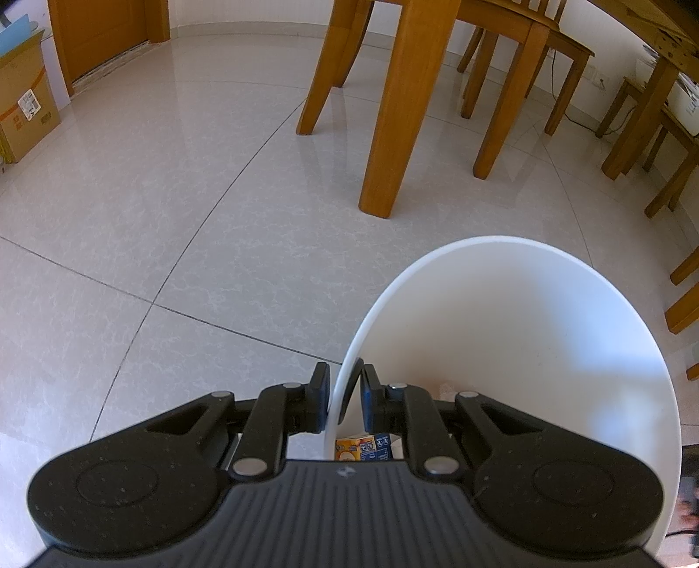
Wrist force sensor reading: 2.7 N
Operator: How much extra distance from the camera does the point at (260, 55) have compared with the point at (143, 168)?
Robot: Looks like 0.42 metres.
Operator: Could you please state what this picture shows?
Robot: The picture shows a black gripper at the edge of a white container in a room with a tiled floor and wooden furniture.
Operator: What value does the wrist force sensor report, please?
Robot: 2.7 N
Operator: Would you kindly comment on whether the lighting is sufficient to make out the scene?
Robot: Yes, the lighting is sufficient to see the scene clearly.
Operator: How much larger is the depth of the point at (337, 111) than that of the floor @ (174, 209)?
Robot: Looks like 0.24 metres.
Operator: I want to know how far the table legs @ (406, 105) is from the camera.
Robot: Roughly 0.38 metres.
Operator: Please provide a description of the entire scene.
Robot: A black gripper is positioned at the rim of a white, rounded container in the foreground. Beyond it is a floor of large, glossy, pale tiles with wooden furniture legs standing on it. A cardboard box and part of a wooden door are visible toward the upper left.
